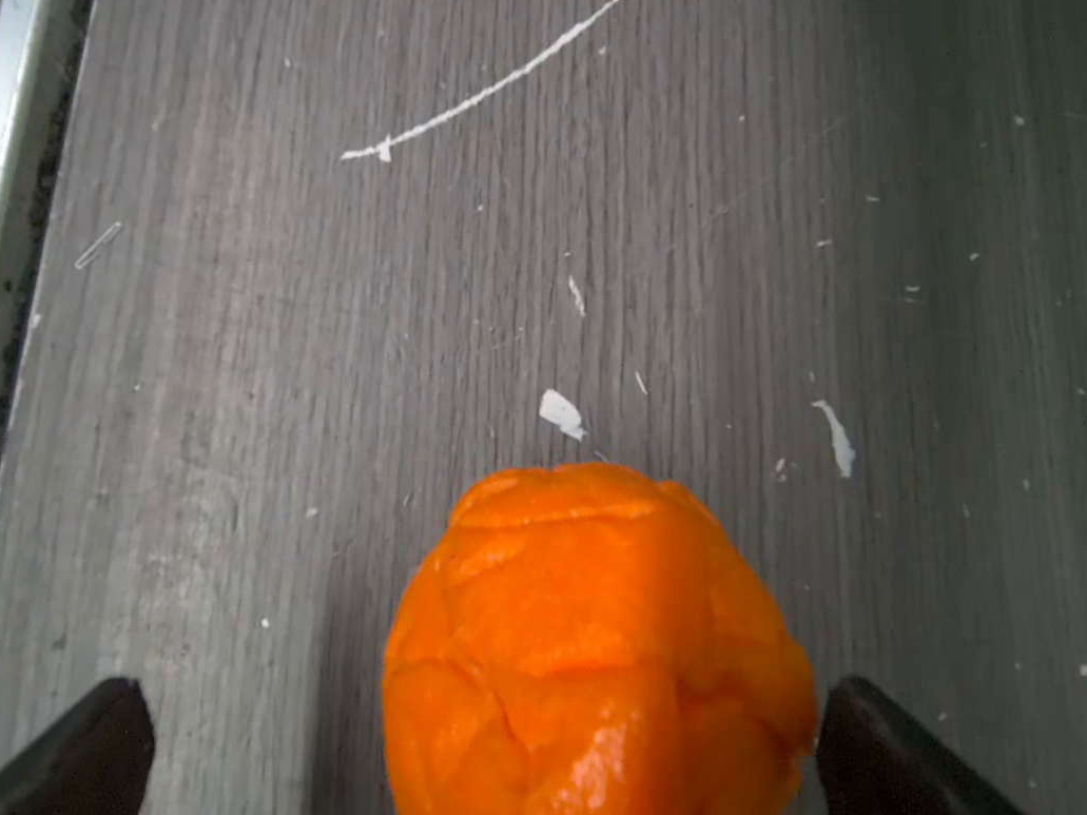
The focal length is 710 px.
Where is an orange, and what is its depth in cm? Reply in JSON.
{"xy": [600, 680], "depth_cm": 8.5}
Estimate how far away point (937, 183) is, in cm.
16.7
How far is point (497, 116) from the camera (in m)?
0.17
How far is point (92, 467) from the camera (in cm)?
14.8
